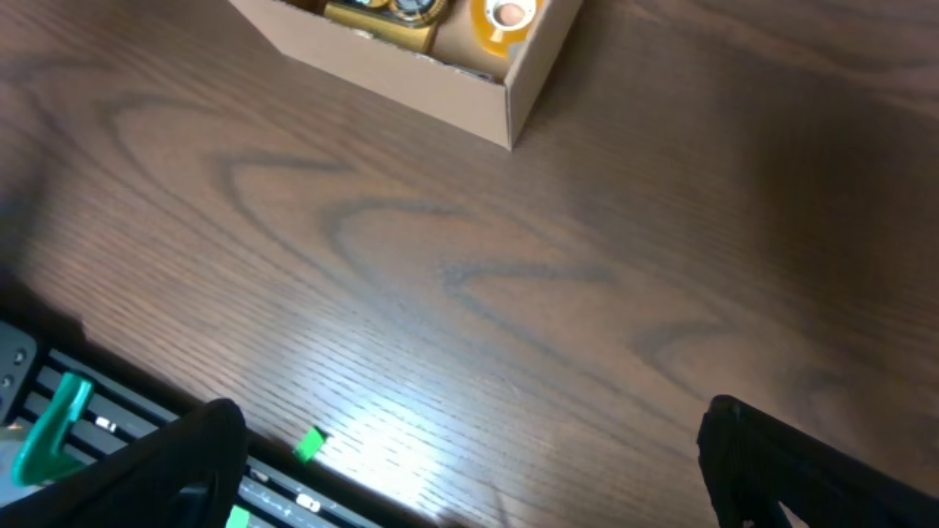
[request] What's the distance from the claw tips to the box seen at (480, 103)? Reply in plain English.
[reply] About 0.215 m straight-line.
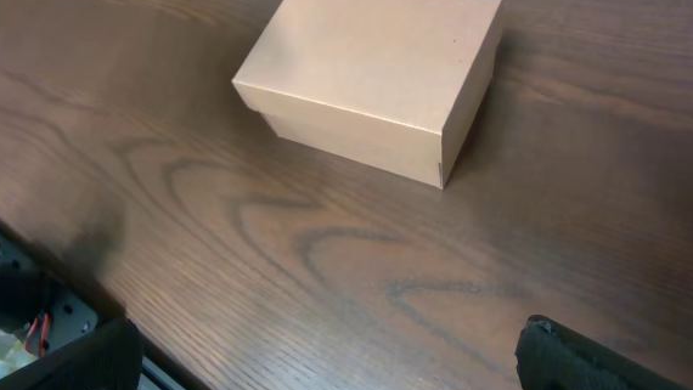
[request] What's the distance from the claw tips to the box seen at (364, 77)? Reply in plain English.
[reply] About 0.256 m straight-line.
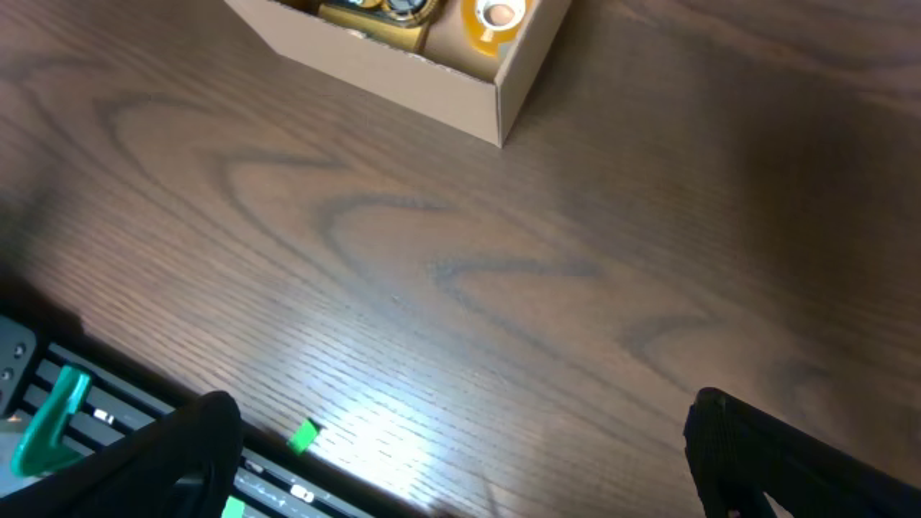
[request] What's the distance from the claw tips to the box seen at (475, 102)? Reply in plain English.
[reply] About 0.214 m straight-line.
